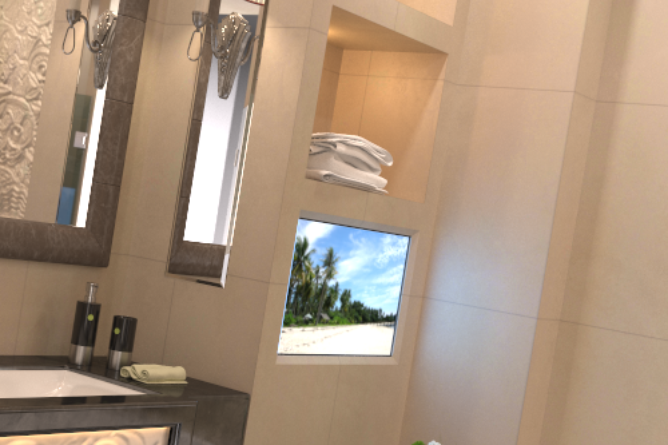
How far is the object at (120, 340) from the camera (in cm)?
302.6
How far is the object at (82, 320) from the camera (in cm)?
301.4
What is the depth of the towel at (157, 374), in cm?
293.1
